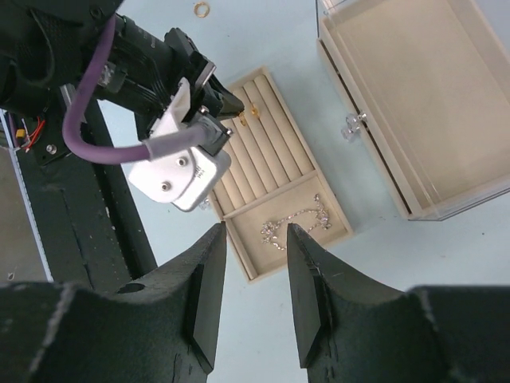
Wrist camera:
Input: For a grab at the centre of this view, which way should the robot correct to get the crystal knob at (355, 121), right or left?
Output: right
Input: If the crystal knob gets towed away from the middle of the image, which side goes last, right or left?
Output: left
